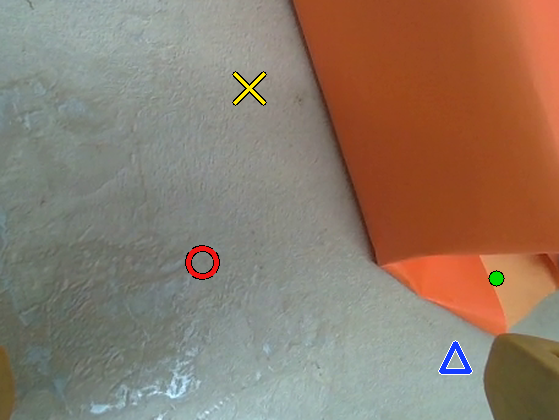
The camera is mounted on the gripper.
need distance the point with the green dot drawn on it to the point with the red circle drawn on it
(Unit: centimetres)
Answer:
About 13.8cm.
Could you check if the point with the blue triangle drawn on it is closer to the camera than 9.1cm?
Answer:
no
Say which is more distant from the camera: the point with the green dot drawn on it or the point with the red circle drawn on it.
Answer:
The point with the green dot drawn on it lies farther out.
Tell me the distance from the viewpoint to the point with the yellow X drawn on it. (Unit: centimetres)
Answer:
15.0cm, roughly.
